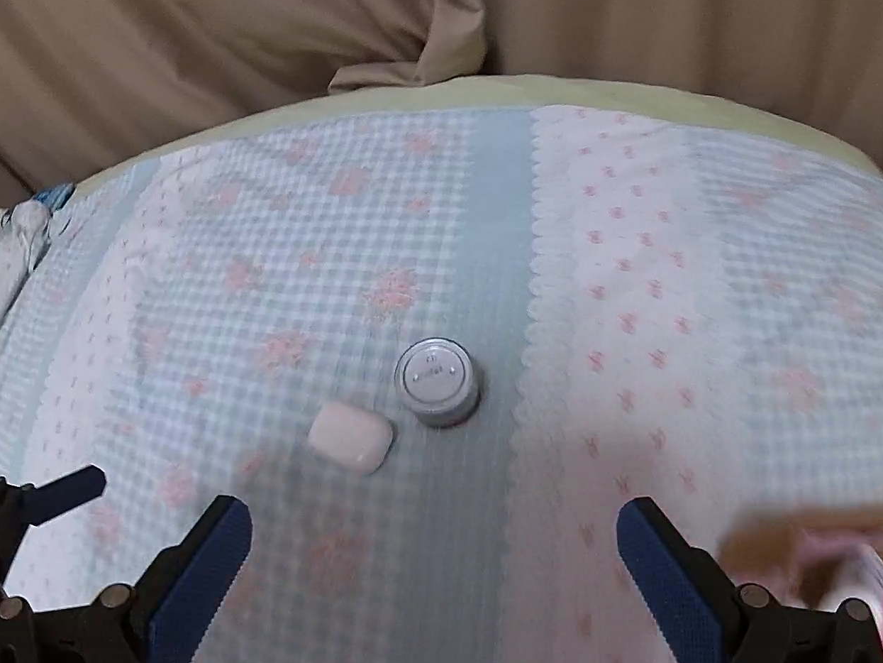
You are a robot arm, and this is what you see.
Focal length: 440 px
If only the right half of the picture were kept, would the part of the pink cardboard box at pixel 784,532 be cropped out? no
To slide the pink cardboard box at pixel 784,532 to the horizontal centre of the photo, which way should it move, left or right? left
